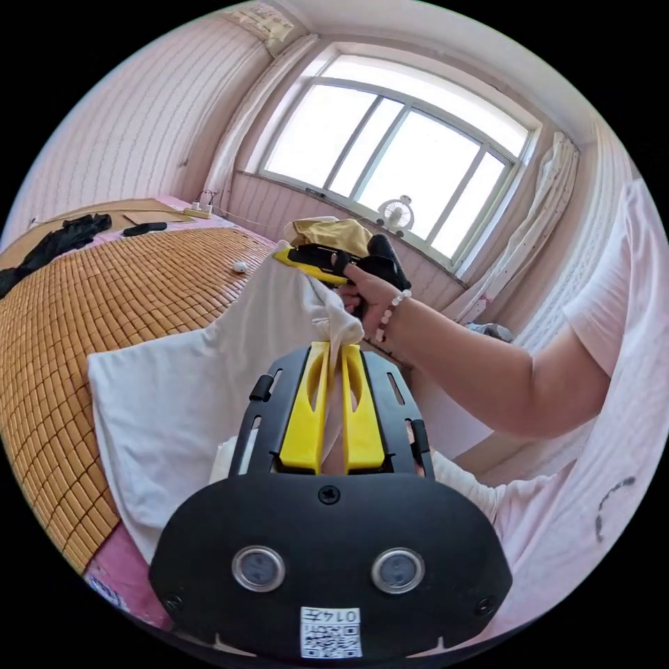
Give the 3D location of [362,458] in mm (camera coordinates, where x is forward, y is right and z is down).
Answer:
(61, 9, 41)

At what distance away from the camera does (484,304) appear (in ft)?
3.94

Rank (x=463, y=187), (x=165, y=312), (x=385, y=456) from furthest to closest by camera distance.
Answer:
(x=463, y=187) → (x=165, y=312) → (x=385, y=456)

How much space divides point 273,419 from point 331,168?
217.1 cm

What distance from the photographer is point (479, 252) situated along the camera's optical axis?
124.0 cm

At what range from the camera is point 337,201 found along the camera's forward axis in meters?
1.54

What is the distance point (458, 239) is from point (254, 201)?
1.97m

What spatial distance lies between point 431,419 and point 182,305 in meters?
1.34

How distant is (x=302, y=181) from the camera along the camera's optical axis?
1534 millimetres

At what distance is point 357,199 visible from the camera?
1519 millimetres

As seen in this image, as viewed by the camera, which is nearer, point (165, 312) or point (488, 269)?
point (165, 312)

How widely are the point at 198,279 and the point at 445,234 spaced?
6.005 ft

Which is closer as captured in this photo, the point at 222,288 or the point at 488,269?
the point at 222,288

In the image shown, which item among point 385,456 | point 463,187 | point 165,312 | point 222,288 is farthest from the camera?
point 463,187

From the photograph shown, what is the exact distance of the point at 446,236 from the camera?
1.43 m

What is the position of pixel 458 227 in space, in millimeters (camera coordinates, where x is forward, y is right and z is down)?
(1364, 1082, -1001)

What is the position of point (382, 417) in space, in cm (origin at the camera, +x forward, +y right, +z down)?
(7.5, 1.9, 3.1)

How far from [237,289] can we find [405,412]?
2.219ft

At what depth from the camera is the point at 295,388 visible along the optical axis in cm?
8.7

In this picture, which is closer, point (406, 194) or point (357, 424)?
point (357, 424)

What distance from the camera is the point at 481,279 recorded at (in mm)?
1242

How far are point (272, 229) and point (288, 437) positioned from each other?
6.688 ft

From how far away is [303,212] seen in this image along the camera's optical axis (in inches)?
60.36
